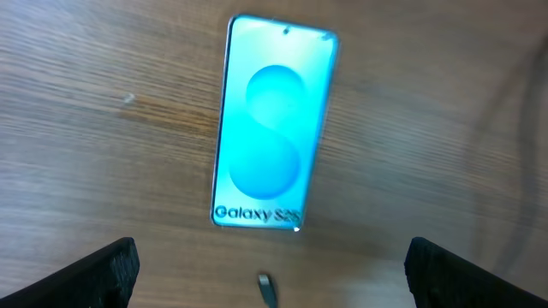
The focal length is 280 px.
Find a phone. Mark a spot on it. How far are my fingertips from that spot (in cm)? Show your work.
Where the fingertips would meet: pixel (271, 252), depth ≈ 9.5 cm
Phone: pixel (280, 56), depth ≈ 17.9 cm
Forward = object depth − fingertip depth = 17.9 − 9.5 = 8.4 cm
Right of the fingertips ≈ 0.5 cm
Down from the fingertips ≈ -9.8 cm
Straight-line distance = √(forward² + right² + down²) = √(8.4² + 0.5² + (-9.8)²) = 12.9 cm
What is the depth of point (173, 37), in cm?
17.2
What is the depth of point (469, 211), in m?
0.261
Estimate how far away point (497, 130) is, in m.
0.238
